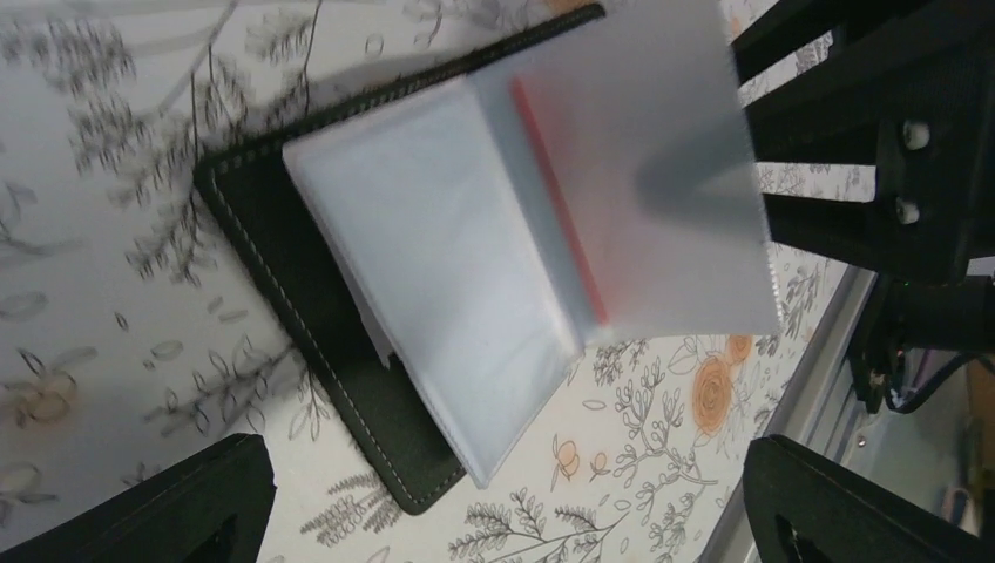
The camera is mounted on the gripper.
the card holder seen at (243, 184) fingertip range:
3.1 inches
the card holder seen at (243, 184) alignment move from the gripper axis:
2.3 inches to the left; 1.7 inches up
